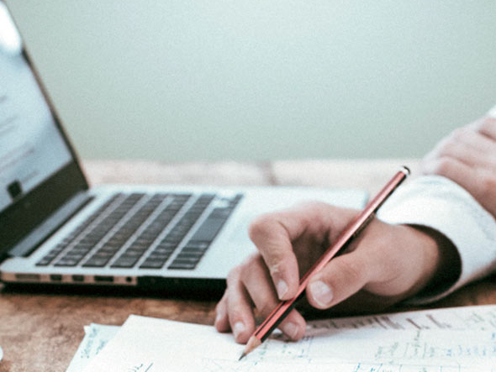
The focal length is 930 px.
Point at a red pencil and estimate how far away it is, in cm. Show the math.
Location: (324, 259)
Edge pixels: (239, 358), (406, 168)
Size in the image = √((406 - 239)² + (358 - 168)²) = 253 px
Real size ≈ 15.6 cm
Distance = focal length × real size / size in the image = 930 × 15.6 / 253 = 57.3 cm
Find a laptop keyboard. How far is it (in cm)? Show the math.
Location: (145, 233)
Edge pixels: (37, 263), (237, 206)
Size in the image = √((237 - 37)² + (263 - 206)²) = 208 px
Real size ≈ 16.0 cm
Distance = focal length × real size / size in the image = 930 × 16.0 / 208 = 71.5 cm
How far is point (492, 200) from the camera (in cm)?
71.5
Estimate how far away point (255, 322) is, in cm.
58.2
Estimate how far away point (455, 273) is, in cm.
65.4
